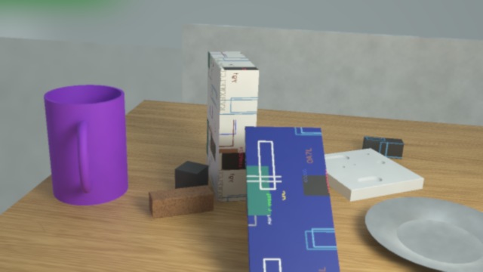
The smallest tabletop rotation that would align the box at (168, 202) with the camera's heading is 70°.
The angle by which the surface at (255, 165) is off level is 37°.
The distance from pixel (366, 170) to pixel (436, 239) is 5.8 in.
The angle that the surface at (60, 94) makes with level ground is 90°.
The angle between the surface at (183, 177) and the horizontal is 90°.
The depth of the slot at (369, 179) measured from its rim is 0.2 in.
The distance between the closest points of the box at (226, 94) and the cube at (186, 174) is 0.2 in.
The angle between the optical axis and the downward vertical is 70°.
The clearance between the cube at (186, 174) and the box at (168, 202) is 0.6 in.
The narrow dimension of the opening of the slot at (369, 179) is 0.6 in.
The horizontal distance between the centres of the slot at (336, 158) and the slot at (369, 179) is 2.8 in.
